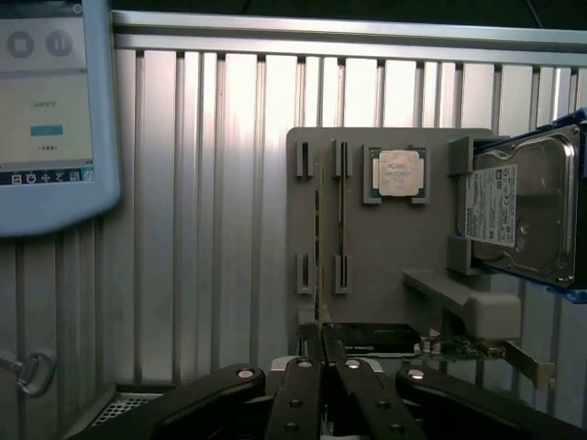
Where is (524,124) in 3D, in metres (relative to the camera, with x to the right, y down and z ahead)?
(0.237, -0.103, 0.365)

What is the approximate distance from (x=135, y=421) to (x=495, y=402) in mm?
83

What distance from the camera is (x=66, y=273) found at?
0.358 meters

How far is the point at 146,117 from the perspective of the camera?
13.92 inches

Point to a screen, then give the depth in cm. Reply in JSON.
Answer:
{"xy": [46, 102], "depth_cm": 32.0}

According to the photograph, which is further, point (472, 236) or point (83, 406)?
point (83, 406)

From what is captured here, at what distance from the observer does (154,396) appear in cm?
35.4

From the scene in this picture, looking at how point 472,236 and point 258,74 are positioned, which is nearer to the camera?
point 472,236

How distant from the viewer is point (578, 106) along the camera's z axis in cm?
36.6

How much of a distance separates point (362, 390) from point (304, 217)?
0.271 metres

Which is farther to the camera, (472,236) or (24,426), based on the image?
(24,426)

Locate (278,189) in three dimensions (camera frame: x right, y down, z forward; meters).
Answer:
(-0.014, -0.035, 0.360)

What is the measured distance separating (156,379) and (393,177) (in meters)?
0.312

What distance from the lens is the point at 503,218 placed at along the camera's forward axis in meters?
0.278

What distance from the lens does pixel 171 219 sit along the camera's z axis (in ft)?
1.176

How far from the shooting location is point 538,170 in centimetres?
24.1

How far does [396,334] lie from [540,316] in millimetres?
186

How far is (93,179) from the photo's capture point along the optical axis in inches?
12.69
